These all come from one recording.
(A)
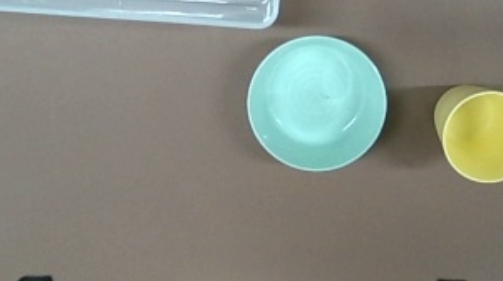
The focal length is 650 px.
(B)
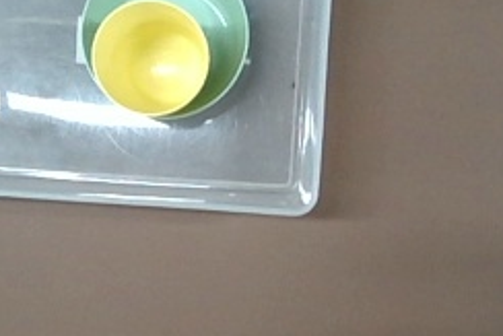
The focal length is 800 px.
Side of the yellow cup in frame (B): left.
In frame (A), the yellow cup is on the right.
